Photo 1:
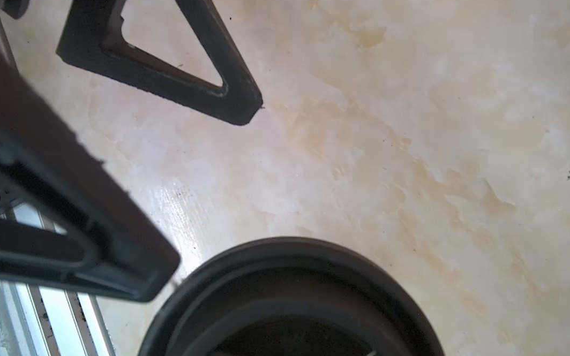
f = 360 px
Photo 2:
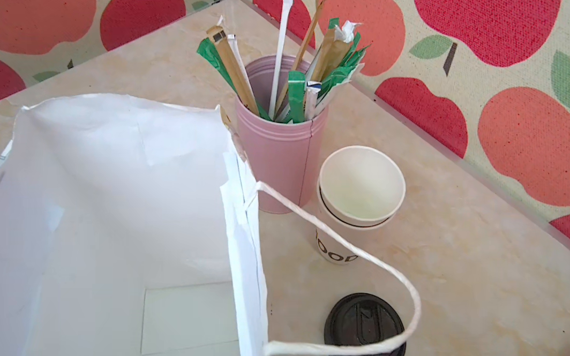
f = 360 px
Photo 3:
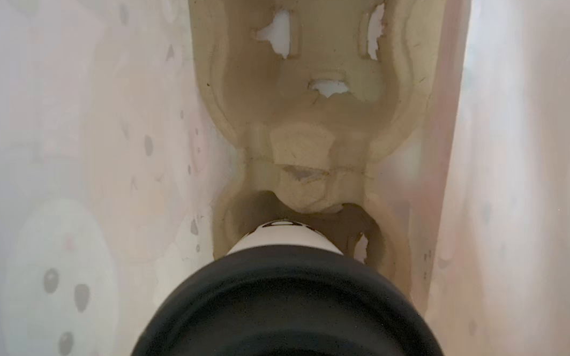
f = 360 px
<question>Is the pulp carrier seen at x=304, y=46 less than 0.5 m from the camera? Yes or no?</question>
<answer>Yes.</answer>
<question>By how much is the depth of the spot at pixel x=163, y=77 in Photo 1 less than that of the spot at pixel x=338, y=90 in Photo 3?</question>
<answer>0.043 m.</answer>
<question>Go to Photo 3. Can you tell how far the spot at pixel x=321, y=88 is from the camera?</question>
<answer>0.188 m.</answer>
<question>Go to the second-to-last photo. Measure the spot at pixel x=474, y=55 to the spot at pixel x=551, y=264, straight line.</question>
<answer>0.283 m.</answer>
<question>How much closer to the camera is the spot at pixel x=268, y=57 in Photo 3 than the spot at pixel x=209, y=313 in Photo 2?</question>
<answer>0.220 m.</answer>
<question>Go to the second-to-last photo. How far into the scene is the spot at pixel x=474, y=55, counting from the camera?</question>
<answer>0.509 m.</answer>
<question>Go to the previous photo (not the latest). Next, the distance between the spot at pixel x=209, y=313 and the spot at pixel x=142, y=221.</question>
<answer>0.156 m.</answer>
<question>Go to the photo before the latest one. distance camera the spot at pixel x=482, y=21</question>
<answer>0.482 m.</answer>
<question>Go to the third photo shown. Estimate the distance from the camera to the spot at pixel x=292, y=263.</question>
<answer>0.083 m.</answer>
